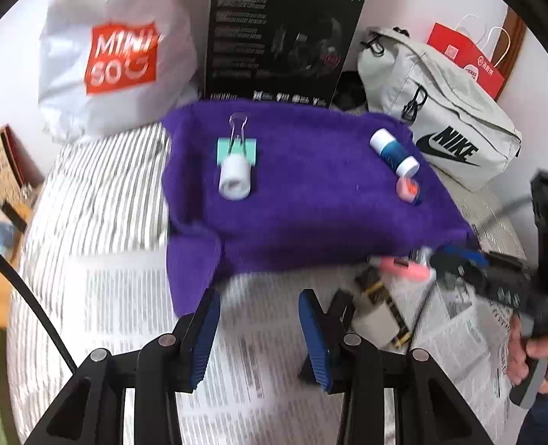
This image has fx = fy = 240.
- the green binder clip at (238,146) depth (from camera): 24.1 cm
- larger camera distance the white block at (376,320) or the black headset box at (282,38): The black headset box
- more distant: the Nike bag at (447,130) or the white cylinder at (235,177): The Nike bag
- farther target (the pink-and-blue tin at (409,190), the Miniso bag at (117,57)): The pink-and-blue tin
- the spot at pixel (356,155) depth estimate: 30.2 cm
